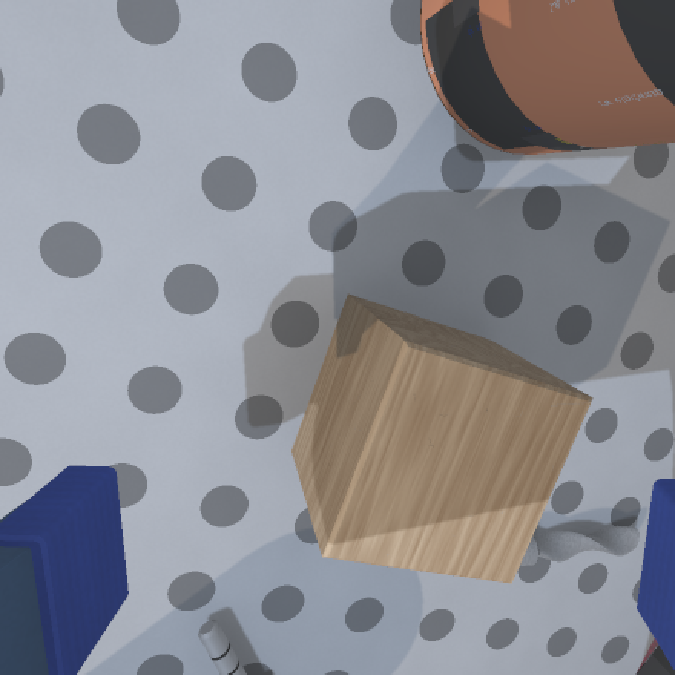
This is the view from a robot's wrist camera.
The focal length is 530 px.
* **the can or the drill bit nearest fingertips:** the can
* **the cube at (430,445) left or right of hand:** right
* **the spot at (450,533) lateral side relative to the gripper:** right
